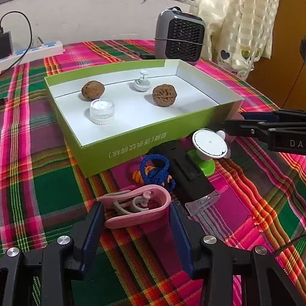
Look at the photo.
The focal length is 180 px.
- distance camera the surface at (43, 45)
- 33.1cm
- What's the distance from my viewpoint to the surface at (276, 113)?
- 18.6cm
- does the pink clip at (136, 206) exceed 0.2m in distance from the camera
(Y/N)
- N
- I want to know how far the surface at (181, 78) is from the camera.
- 31.6cm
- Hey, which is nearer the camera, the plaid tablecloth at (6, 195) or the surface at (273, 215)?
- the plaid tablecloth at (6, 195)
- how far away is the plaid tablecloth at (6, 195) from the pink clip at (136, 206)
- 11.1cm
